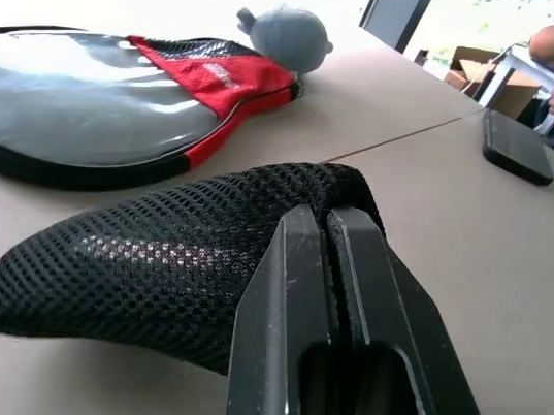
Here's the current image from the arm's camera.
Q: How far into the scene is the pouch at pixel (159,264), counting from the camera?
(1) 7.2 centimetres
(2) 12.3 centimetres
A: (2)
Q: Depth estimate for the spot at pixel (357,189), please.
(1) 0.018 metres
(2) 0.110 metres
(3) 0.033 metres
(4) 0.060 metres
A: (2)
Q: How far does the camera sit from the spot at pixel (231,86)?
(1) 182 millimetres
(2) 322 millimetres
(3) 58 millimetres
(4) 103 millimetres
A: (2)
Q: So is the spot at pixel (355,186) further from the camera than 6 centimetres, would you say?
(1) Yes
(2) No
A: (1)
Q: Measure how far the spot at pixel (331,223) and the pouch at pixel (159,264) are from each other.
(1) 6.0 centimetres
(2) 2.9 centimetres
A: (1)
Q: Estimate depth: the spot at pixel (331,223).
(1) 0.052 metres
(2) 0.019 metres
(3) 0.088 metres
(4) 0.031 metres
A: (3)
